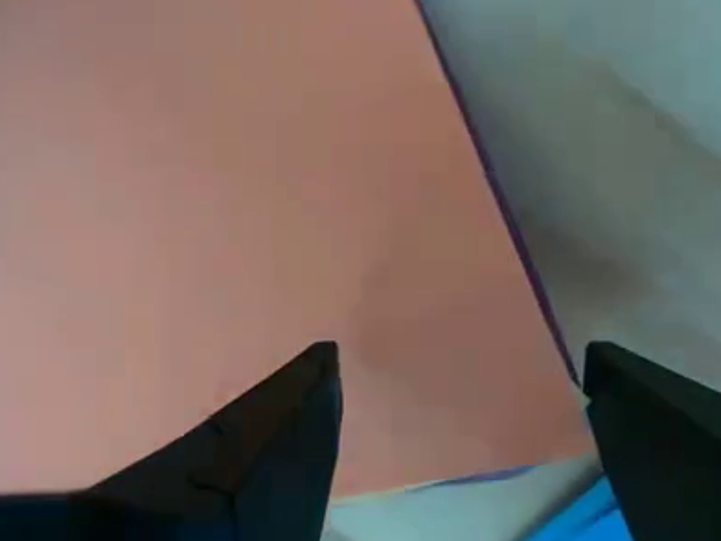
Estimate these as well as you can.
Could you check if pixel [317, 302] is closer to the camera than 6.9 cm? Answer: no
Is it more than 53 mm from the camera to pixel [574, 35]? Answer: yes
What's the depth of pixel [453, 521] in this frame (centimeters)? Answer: about 15.1 cm
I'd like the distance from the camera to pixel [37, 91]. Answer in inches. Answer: about 5.9 in
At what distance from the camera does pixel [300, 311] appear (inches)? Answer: about 5.7 in
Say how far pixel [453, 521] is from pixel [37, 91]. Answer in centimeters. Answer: about 14.7 cm
